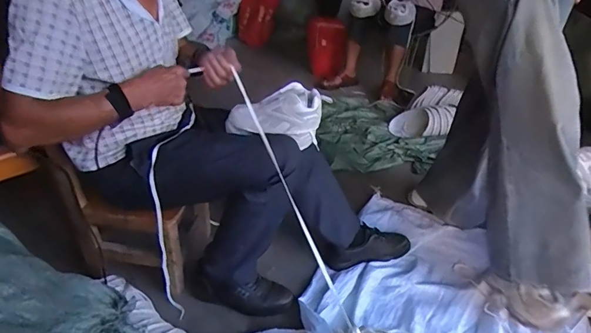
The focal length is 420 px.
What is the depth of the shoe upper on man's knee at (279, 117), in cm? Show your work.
Endpoints: (228, 116), (321, 116)
Physical size: about 24.5 cm
Apparent size = 321 - 228 = 93 px
Depth = focal length * physical size / apparent size = 420 * 24.5 / 93 = 110.6 cm
